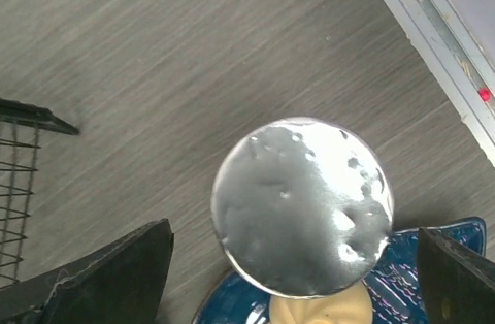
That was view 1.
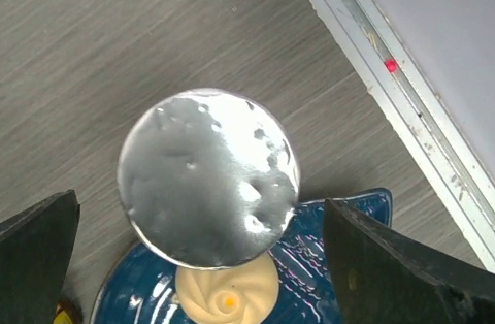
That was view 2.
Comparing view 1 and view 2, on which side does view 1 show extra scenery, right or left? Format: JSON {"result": "left"}
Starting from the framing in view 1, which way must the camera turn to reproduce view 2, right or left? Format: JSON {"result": "right"}
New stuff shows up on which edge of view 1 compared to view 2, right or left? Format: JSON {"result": "left"}
